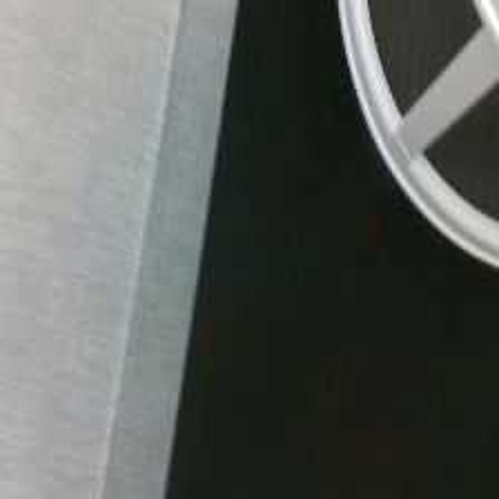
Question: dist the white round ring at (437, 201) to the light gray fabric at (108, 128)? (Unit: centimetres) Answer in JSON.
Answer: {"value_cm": 24.3}

